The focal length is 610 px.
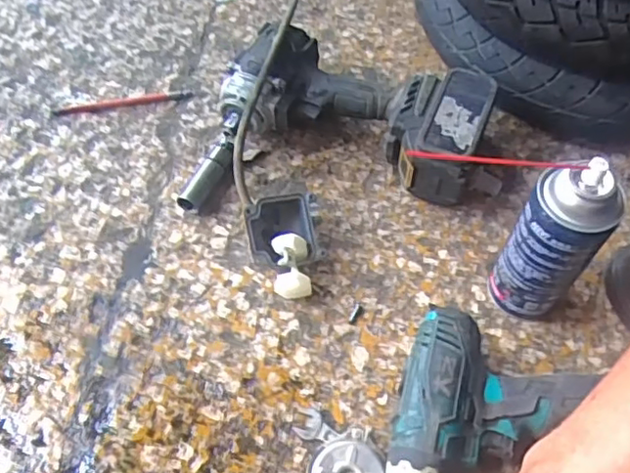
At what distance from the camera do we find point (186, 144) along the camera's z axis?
23.76 inches

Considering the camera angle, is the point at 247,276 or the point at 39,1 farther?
the point at 39,1

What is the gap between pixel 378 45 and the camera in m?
0.666

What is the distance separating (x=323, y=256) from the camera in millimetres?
526

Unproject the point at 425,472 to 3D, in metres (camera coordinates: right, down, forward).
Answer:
(0.073, 0.157, 0.402)

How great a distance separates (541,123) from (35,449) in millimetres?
523

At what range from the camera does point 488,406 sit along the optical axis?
432 mm

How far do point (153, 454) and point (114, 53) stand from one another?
0.435 meters

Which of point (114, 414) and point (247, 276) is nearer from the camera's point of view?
point (114, 414)

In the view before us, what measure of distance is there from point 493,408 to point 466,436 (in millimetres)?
29

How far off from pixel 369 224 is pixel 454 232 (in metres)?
0.078

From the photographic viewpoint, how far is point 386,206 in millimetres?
567

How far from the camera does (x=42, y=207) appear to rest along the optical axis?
22.32 inches

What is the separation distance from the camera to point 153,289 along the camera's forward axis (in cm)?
52.5

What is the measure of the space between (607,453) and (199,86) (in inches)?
20.51

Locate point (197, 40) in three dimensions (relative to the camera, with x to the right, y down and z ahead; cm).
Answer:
(-13.2, -21.9, 67.7)

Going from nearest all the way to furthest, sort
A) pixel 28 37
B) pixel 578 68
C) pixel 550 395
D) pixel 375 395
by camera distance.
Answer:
pixel 550 395, pixel 375 395, pixel 578 68, pixel 28 37

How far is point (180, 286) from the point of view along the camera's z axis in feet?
1.730

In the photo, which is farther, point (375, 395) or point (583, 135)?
point (583, 135)

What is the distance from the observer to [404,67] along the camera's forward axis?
0.652 m

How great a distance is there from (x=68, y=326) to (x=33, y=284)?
0.055m

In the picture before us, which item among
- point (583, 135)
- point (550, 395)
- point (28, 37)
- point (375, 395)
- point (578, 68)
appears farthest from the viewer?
point (28, 37)

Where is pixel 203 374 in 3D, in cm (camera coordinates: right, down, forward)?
(-8.9, 11.2, 48.8)
